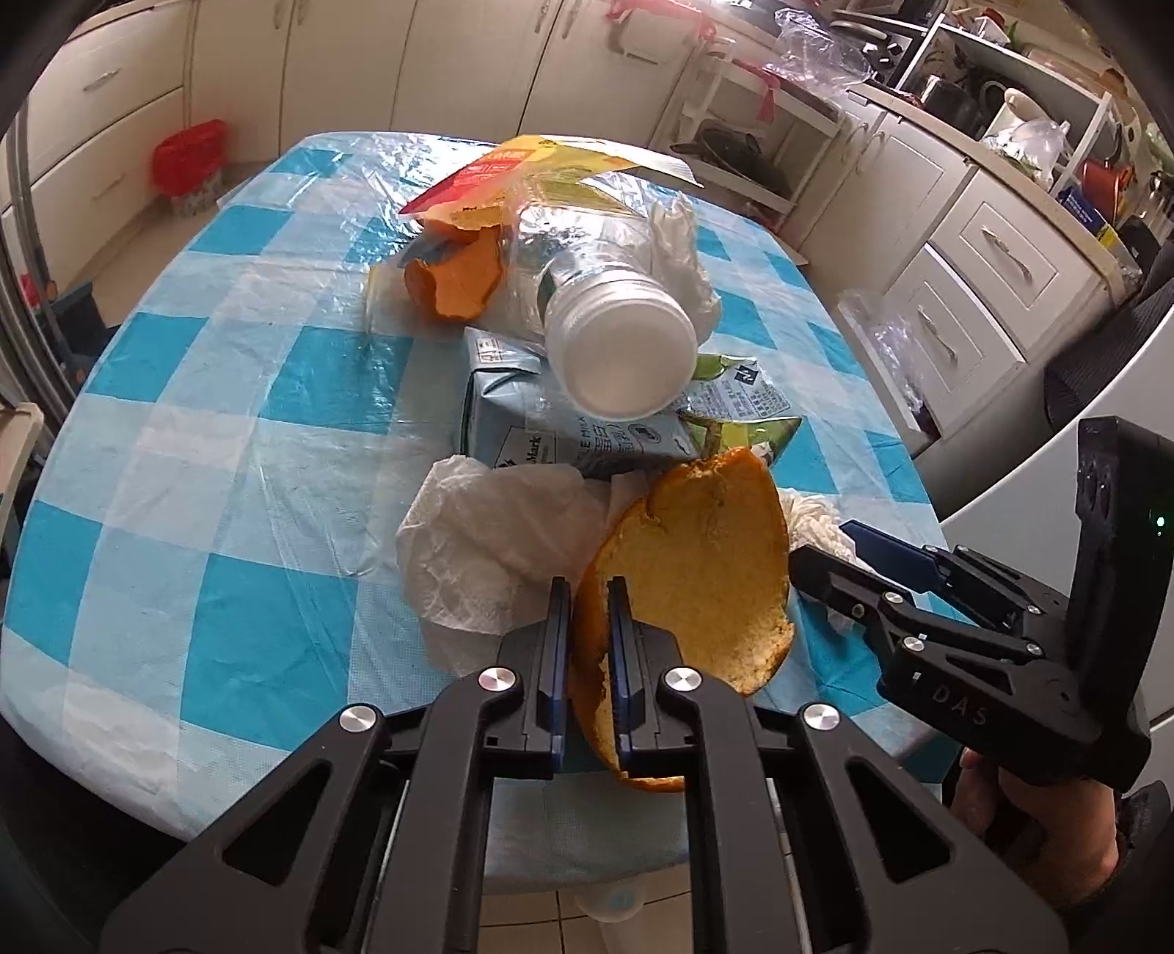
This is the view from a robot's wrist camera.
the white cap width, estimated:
0.036m
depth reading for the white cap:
0.107m
